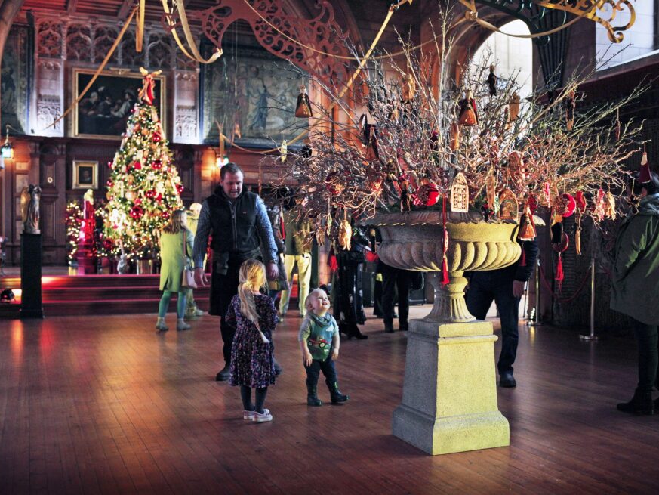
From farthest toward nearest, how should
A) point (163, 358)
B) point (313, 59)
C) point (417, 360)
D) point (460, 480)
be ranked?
point (313, 59) > point (163, 358) > point (417, 360) > point (460, 480)

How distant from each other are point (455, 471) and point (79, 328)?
6.82 metres

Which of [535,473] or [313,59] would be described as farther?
[313,59]

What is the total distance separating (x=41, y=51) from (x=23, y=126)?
1.83 metres

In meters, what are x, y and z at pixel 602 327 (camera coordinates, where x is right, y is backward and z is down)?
(3.09, -8.76, 0.91)

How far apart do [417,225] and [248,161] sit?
15.7 meters

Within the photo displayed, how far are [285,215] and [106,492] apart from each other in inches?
257

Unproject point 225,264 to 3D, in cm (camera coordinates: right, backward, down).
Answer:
(-74, -557, 12)

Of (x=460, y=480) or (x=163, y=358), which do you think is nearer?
(x=460, y=480)

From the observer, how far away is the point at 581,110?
8946mm

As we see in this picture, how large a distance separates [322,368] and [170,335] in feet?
13.2

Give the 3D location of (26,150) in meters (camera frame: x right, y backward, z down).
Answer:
(-6.96, -17.96, -2.22)

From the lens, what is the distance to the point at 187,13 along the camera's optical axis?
17.3 metres

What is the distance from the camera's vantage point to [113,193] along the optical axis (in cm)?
1388

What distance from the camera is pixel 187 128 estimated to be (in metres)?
19.1

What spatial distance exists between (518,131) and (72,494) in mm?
2614

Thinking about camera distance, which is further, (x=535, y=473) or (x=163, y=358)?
(x=163, y=358)

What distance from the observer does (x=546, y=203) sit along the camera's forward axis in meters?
3.75

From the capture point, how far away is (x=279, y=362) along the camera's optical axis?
21.5 ft

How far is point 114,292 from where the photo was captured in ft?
39.4

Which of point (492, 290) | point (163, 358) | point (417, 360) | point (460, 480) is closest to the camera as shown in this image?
point (460, 480)

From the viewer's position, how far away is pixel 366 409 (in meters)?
4.72

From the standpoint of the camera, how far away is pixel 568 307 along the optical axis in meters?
9.20
